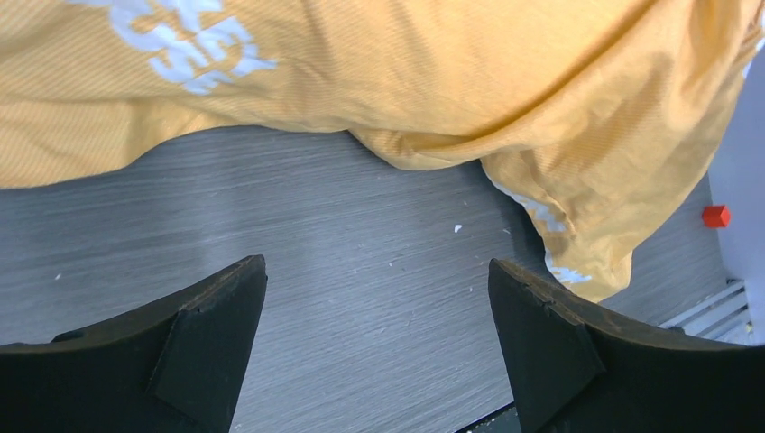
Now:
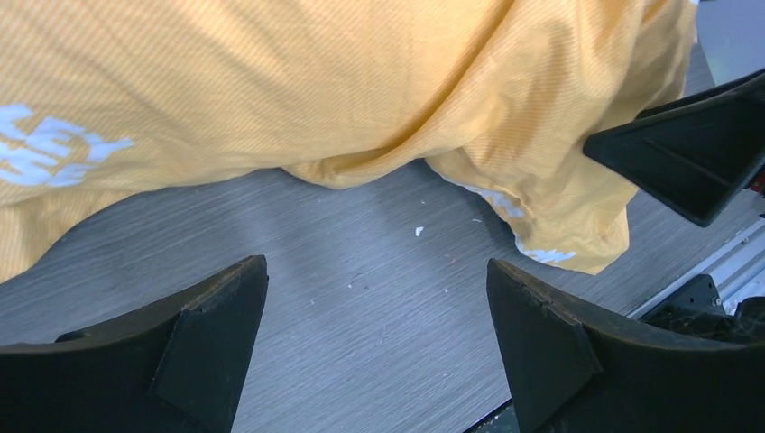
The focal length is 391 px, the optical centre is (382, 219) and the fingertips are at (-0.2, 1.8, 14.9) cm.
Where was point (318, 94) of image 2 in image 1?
[450, 67]
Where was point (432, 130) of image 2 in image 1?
[526, 125]
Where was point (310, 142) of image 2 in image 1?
[420, 111]
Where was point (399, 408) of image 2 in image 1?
[412, 391]
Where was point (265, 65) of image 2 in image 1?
[424, 26]
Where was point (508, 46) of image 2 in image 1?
[616, 64]
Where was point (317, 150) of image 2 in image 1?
[419, 121]
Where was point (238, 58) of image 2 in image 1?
[408, 12]
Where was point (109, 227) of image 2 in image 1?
[187, 152]
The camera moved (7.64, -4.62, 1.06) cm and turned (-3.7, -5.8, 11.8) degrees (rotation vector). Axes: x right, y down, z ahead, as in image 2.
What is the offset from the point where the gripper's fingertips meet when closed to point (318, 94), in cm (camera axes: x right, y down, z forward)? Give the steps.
In image 1: (450, 67)
Lens distortion: small
Without the rotation = (450, 67) rotated by (3.7, 5.8, -11.8) degrees = (457, 18)
Shift in x = 457 − 318 = 139 px
Pixels from centre = 457 − 382 = 75 px
Depth = (focal length × move right − pixels from centre × move ahead) ÷ shift = (391 × 7.64 − 75 × 1.06) ÷ 139 = (2987.24 − 79.5) ÷ 139 = 2907.74 ÷ 139 = 20.9 cm
Right of the camera = (x − centre x) × depth ÷ focal length = (318 − 382) × 20.9 ÷ 391 = -3.4 cm
Down from the camera = (y − centre y) × depth ÷ focal length = (94 − 219) × 20.9 ÷ 391 = -6.7 cm
Offset = (right, down, depth) − fingertips = (-3.4, -6.7, 20.9) − (-0.2, 1.8, 14.9) = (-3.2, -8.5, 6.0) cm
Is that point where the fingertips would close? no
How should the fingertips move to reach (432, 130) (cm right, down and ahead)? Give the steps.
In image 1: (526, 125)
Lens distortion: small
Without the rotation = (526, 125) rotated by (3.7, 5.8, -11.8) degrees = (549, 60)
Shift in x = 549 − 432 = 117 px
Pixels from centre = 549 − 382 = 167 px
Depth = (focal length × move right − pixels from centre × move ahead) ÷ shift = (391 × 7.64 − 167 × 1.06) ÷ 117 = (2987.24 − 177.02) ÷ 117 = 2810.22 ÷ 117 = 24.0 cm
Right of the camera = (x − centre x) × depth ÷ focal length = (432 − 382) × 24.0 ÷ 391 = 3.1 cm
Down from the camera = (y − centre y) × depth ÷ focal length = (130 − 219) × 24.0 ÷ 391 = -5.5 cm
Offset = (right, down, depth) − fingertips = (3.1, -5.5, 24.0) − (-0.2, 1.8, 14.9) = (3.3, -7.3, 9.1) cm
Is that point where the fingertips would close? no
